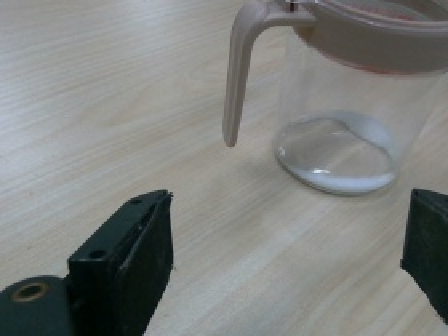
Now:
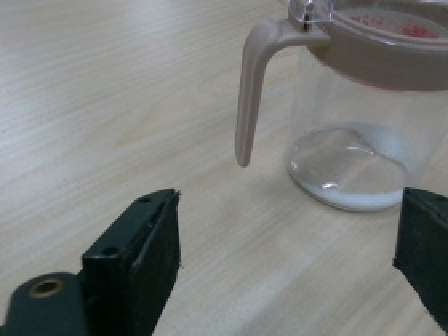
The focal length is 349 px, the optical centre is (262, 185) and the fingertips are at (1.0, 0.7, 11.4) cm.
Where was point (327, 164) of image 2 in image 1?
[313, 149]
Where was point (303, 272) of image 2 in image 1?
[285, 249]
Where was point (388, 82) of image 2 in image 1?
[372, 63]
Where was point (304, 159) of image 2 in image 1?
[292, 144]
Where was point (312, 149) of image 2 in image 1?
[299, 135]
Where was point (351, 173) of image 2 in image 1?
[337, 158]
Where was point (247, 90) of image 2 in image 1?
[235, 68]
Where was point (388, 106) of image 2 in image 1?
[373, 89]
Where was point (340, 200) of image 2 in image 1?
[324, 183]
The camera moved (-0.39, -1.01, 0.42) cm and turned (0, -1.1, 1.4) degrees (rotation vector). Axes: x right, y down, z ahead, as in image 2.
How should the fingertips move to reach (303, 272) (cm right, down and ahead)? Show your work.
Match in image 1: (285, 249)
Lens distortion: small
Without the rotation = (285, 249) rotated by (0, 1.1, -1.4) degrees = (293, 248)
Parallax in y = 248 - 272 = -24 px
Pixels from centre = 248 - 185 = 63 px
Depth = (focal length × move down - pixels from centre × move ahead) / parallax = (349 × (-1.01) - 63 × 0.42) / (-24) = (-352.49 - 26.46) / (-24) = -378.95 / (-24) = 15.8 cm
Right of the camera = (x - centre x) × depth / focal length = (303 - 262) × 15.8 / 349 = 1.9 cm
Down from the camera = (y - centre y) × depth / focal length = (272 - 185) × 15.8 / 349 = 3.9 cm
From the fingertips = (right, down, depth) - fingertips = (1.9, 3.9, 15.8) - (1.0, 0.7, 11.4) = (0.9, 3.2, 4.4) cm
Between the fingers? no
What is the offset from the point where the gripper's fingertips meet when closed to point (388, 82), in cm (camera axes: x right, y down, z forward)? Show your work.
Match in image 1: (372, 63)
Lens distortion: small
Without the rotation = (372, 63) rotated by (0, 1.1, -1.4) degrees = (376, 59)
Parallax in y = 59 - 82 = -23 px
Pixels from centre = 59 - 185 = -126 px
Depth = (focal length × move down - pixels from centre × move ahead) / parallax = (349 × (-1.01) - (-126) × 0.42) / (-23) = (-352.49 - (-52.92)) / (-23) = -299.57 / (-23) = 13.0 cm
Right of the camera = (x - centre x) × depth / focal length = (388 - 262) × 13.0 / 349 = 4.7 cm
Down from the camera = (y - centre y) × depth / focal length = (82 - 185) × 13.0 / 349 = -3.8 cm
From the fingertips = (right, down, depth) - fingertips = (4.7, -3.8, 13.0) - (1.0, 0.7, 11.4) = (3.7, -4.5, 1.6) cm
Between the fingers? no
